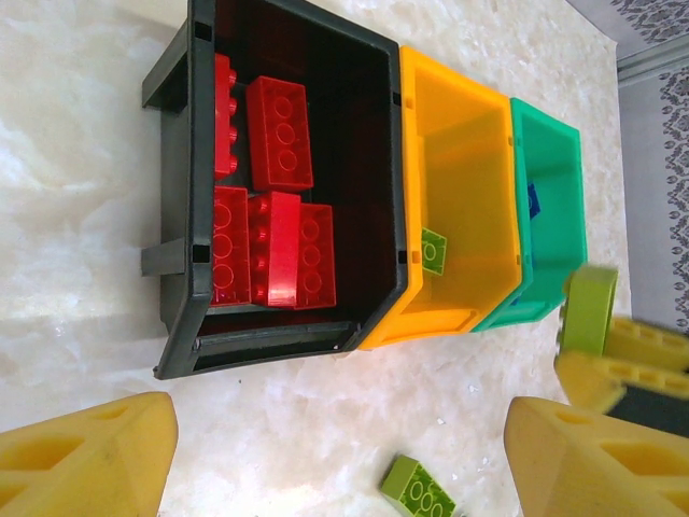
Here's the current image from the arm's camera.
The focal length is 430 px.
Query: Can you tell me if the red lego located at x=276, y=102 is narrow enough for a gripper that opens to 4 inches?
A. No
B. Yes
Result: B. Yes
Query: i want the black container located at x=291, y=40 where the red lego located at x=276, y=102 is. how far left/right, up/down and forward/back in camera terms?
A. left by 0.5 inches, then up by 0.8 inches, then forward by 1.3 inches
B. left by 0.5 inches, then down by 0.8 inches, then forward by 1.3 inches
Result: B. left by 0.5 inches, then down by 0.8 inches, then forward by 1.3 inches
